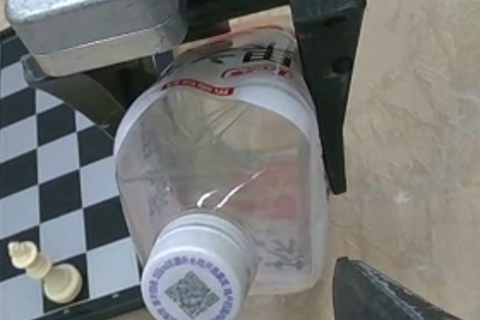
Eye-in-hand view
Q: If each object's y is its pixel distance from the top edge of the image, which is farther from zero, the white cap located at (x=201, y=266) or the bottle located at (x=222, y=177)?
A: the white cap
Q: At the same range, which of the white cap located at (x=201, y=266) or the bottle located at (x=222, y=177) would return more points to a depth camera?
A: the bottle
